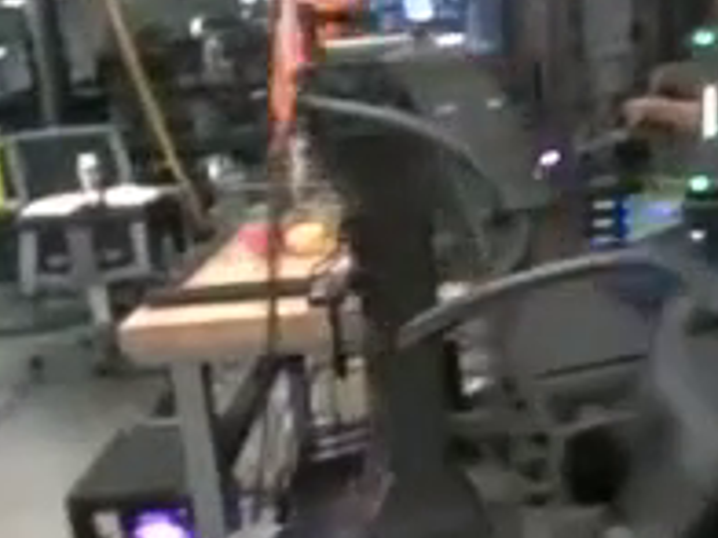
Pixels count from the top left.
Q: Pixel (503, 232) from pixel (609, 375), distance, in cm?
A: 8.7 centimeters.
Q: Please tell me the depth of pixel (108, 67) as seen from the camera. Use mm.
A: 4651 millimeters.
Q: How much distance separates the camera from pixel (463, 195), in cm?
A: 50.8 centimeters.
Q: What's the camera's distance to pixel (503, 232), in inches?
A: 19.4 inches.
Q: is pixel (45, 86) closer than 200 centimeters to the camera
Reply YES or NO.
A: NO.
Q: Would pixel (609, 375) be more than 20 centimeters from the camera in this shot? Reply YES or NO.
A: YES.
